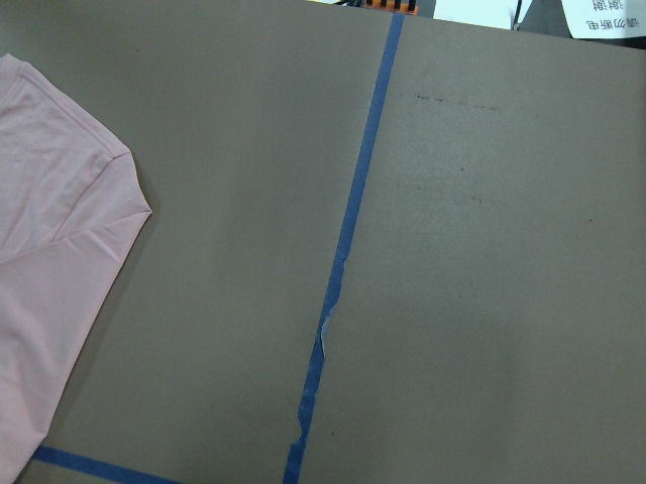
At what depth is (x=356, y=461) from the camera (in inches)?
12.21

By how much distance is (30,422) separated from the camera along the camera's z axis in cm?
32.5

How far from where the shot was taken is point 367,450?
31.2 cm

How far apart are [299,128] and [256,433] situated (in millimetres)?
233

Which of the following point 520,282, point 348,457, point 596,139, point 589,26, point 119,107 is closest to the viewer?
point 348,457

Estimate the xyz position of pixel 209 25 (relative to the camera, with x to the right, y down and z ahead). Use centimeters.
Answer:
(-10.2, -19.1, 41.4)

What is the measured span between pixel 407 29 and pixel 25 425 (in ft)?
1.40

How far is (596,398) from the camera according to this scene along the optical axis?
0.32 metres

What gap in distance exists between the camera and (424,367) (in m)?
0.33

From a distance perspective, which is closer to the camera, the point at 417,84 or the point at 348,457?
the point at 348,457

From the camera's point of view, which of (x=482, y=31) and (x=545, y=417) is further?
(x=482, y=31)

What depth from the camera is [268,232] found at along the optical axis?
0.36 meters

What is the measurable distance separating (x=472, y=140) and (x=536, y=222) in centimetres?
8.0

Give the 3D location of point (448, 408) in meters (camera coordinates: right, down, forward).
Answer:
(0.084, 0.115, 0.317)

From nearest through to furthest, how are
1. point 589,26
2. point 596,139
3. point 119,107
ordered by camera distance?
point 596,139, point 119,107, point 589,26

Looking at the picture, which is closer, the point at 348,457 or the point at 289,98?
the point at 348,457

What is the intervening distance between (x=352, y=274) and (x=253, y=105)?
0.17 m

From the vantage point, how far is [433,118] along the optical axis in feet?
1.24

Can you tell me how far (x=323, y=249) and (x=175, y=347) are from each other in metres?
0.13

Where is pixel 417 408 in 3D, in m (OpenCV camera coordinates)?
(0.063, 0.115, 0.318)

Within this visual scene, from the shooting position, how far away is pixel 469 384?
0.32 meters

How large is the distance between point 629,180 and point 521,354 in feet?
0.53

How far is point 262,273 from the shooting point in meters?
0.35
